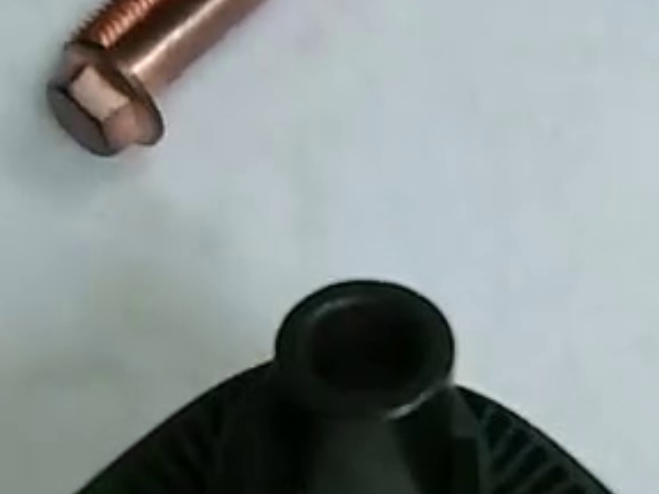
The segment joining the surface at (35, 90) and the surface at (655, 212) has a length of 0.109 m.
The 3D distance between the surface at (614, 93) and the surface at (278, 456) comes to 0.102 m.
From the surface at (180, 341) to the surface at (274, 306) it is 0.016 m.
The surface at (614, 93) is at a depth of 0.187 m.
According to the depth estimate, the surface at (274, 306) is 0.170 m from the camera.
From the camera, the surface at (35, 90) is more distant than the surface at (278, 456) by 0.058 m.
